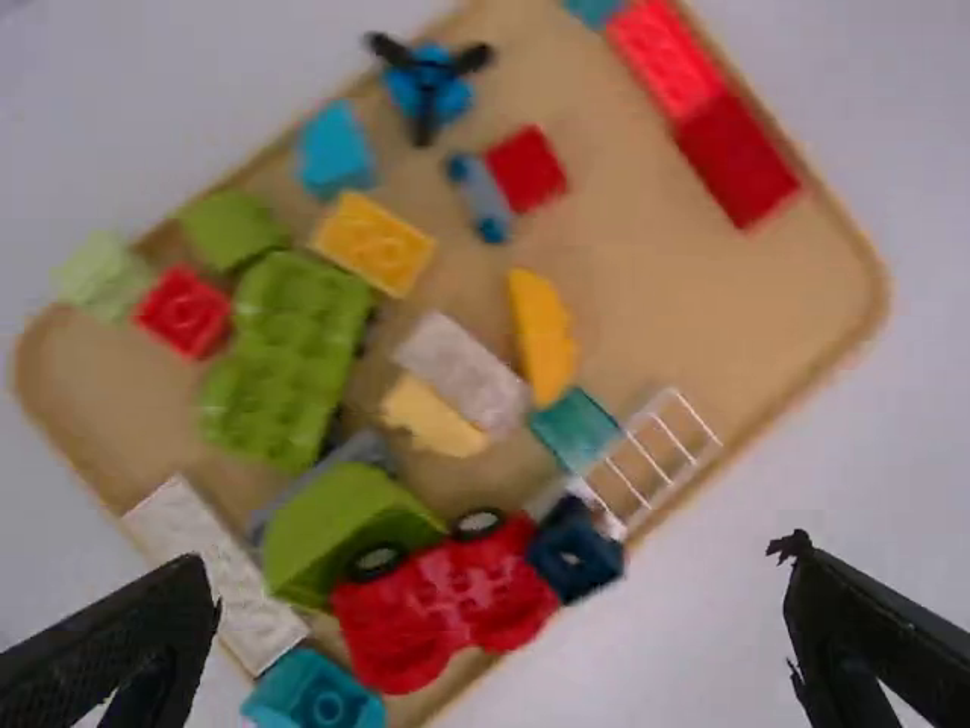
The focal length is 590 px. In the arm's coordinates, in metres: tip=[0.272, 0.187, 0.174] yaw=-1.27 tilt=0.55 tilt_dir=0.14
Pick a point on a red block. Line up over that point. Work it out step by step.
Red block: pixel (187, 311)
Where the gripper would land: (460, 474)
Gap right in the picture ≈ -0.125 m
Gap up in the picture ≈ 0.076 m
Picture right, in the arm's axes = (cos(yaw), sin(yaw)) = (cos(-1.27), sin(-1.27)) = (0.296, -0.955)
Picture up, in the arm's axes = (-sin(yaw), cos(yaw)) = (0.955, 0.296)
Move = gap right × picture right + gap up × picture up = -0.125 × (0.296, -0.955) + 0.076 × (0.955, 0.296) = (0.036, 0.142) m
New position = tip + move = (0.272, 0.187) + (0.036, 0.142) = (0.308, 0.329) m
Distance to move = √(0.036² + 0.142²) = 0.146 m
Lined up already (within 0.02 m)? 0.146 ≥ 0.02, so no
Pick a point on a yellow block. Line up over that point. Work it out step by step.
Yellow block: pixel (361, 235)
Where the gripper would land: (460, 474)
Gap right in the picture ≈ -0.047 m
Gap up in the picture ≈ 0.112 m
Picture right, in the arm's axes = (cos(yaw), sin(yaw)) = (cos(-1.27), sin(-1.27)) = (0.296, -0.955)
Picture up, in the arm's axes = (-sin(yaw), cos(yaw)) = (0.955, 0.296)
Move = gap right × picture right + gap up × picture up = -0.047 × (0.296, -0.955) + 0.112 × (0.955, 0.296) = (0.093, 0.078) m
New position = tip + move = (0.272, 0.187) + (0.093, 0.078) = (0.365, 0.265) m
Distance to move = √(0.093² + 0.078²) = 0.121 m
Lined up already (within 0.02 m)? 0.121 ≥ 0.02, so no
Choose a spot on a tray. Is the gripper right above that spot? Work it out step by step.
Tray: pixel (708, 310)
Where the gripper would land: (460, 474)
Gap right in the picture ≈ 0.131 m
Gap up in the picture ≈ 0.085 m
Picture right, in the arm's axes = (cos(yaw), sin(yaw)) = (cos(-1.27), sin(-1.27)) = (0.296, -0.955)
Picture up, in the arm's axes = (-sin(yaw), cos(yaw)) = (0.955, 0.296)
Move = gap right × picture right + gap up × picture up = 0.131 × (0.296, -0.955) + 0.085 × (0.955, 0.296) = (0.120, -0.100) m
New position = tip + move = (0.272, 0.187) + (0.120, -0.100) = (0.392, 0.087) m
Distance to move = √(0.120² + (-0.100)²) = 0.156 m
Lined up (within 0.02 m)? 0.156 ≥ 0.02, so no
